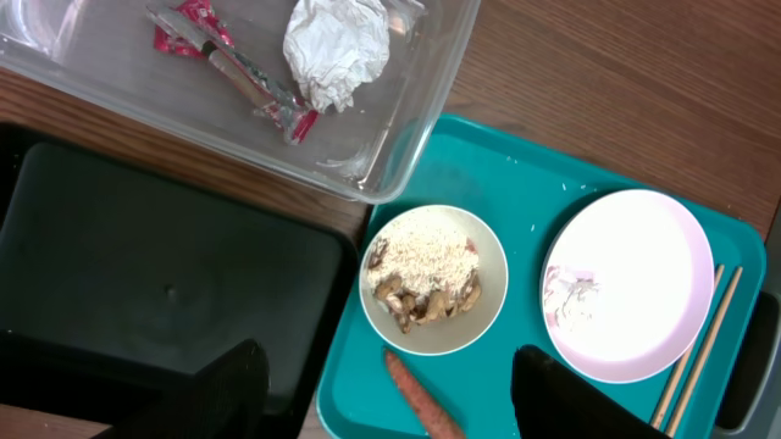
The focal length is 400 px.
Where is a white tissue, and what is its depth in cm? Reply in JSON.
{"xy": [337, 38], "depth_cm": 28.3}
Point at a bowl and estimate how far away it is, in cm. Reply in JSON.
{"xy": [632, 245], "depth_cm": 38.7}
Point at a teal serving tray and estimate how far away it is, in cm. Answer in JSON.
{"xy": [486, 172], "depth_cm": 35.6}
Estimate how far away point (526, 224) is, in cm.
36.8
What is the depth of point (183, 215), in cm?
31.2
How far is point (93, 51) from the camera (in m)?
0.291
